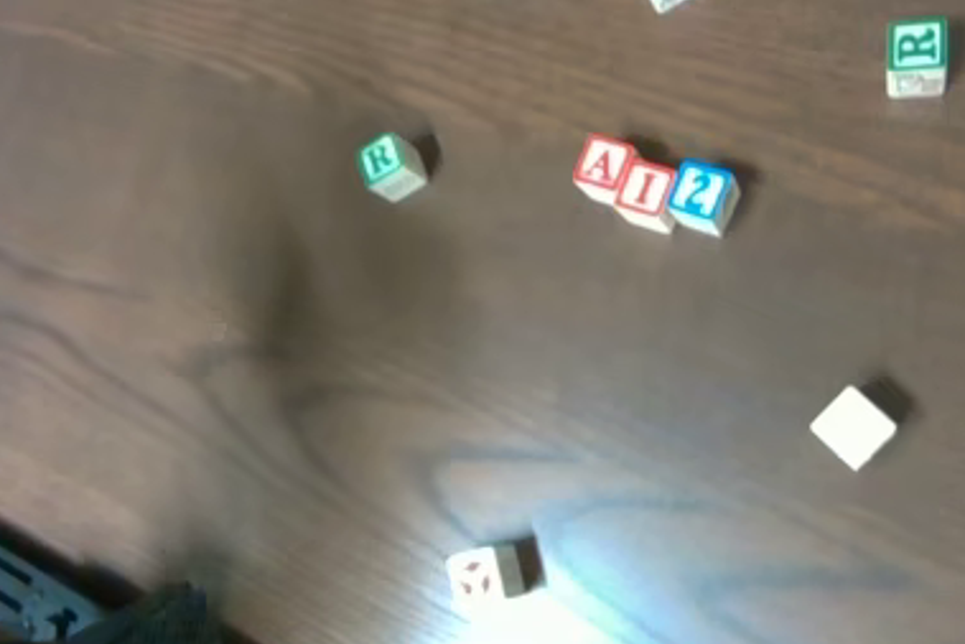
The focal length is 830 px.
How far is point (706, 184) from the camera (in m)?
0.456
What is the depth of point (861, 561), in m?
0.424
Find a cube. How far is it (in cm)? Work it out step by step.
Pixel: (915, 39)
Endpoints: (917, 21), (917, 95)
Span in the image = 95 - 21 = 74 px
True span ≈ 3.8 cm
Distance from the camera = focal length · true span / span in the image = 830 · 3.8 / 74 = 42.6 cm
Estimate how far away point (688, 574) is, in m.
0.453
